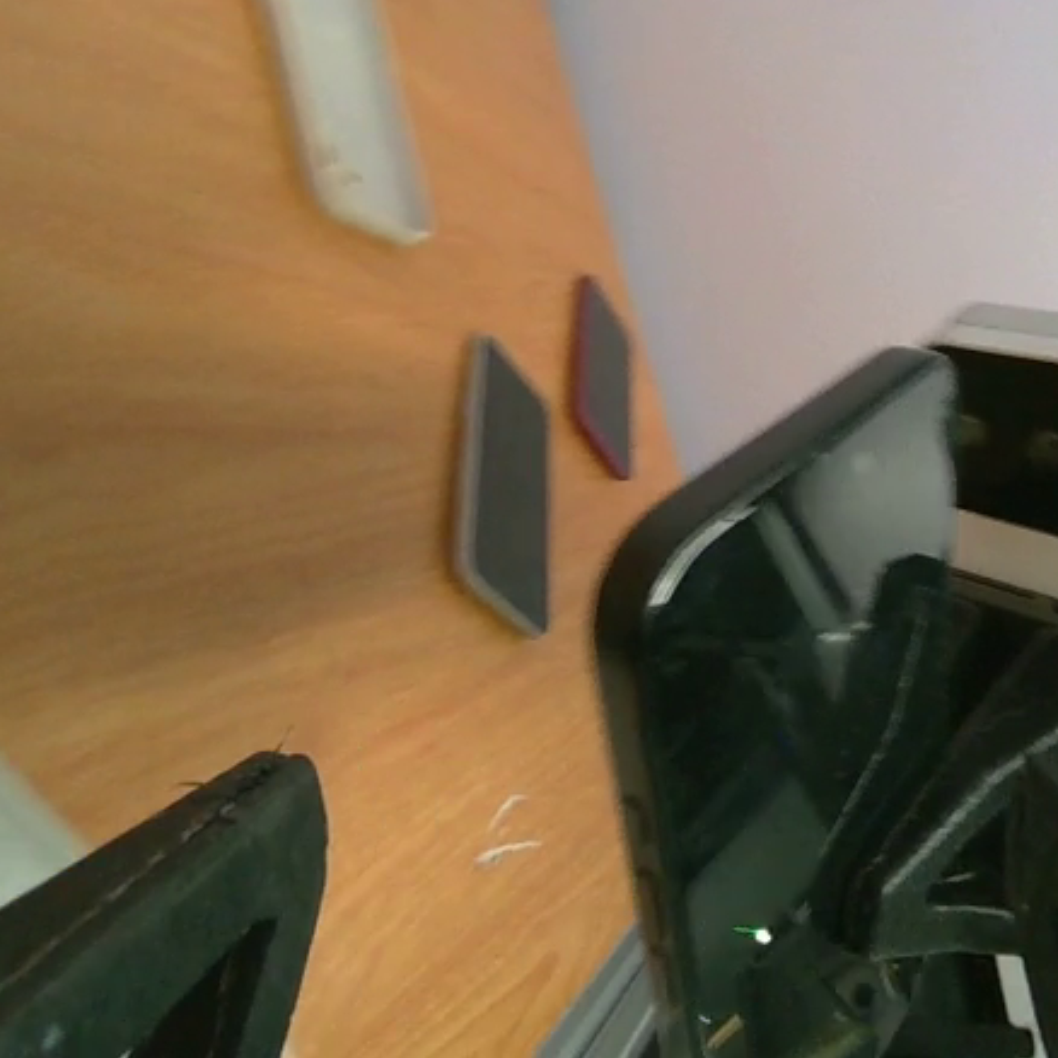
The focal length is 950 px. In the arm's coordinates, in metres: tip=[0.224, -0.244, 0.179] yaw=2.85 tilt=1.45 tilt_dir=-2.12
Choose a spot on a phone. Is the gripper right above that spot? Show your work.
Phone: at (788, 699)
Spot straight below the gripper: (647, 812)
Offset right in the image ≈ 0.016 m
Offset up in the image ≈ 0.020 m
Image right, in the arm's axes = (cos(yaw), sin(yaw)) = (cos(2.85), sin(2.85)) = (-0.958, 0.287)
Image up, in the arm's axes = (-sin(yaw), cos(yaw)) = (-0.287, -0.958)
Move = offset right × image right + offset up × image up = 0.016 × (-0.958, 0.287) + 0.020 × (-0.287, -0.958) = (-0.021, -0.015) m
Target = tip + move = (0.224, -0.244) + (-0.021, -0.015) = (0.203, -0.259) m
Length of the move = √((-0.021)² + (-0.015)²) = 0.026 m
Lined up (within 0.02 m)? 0.026 ≥ 0.02, so no
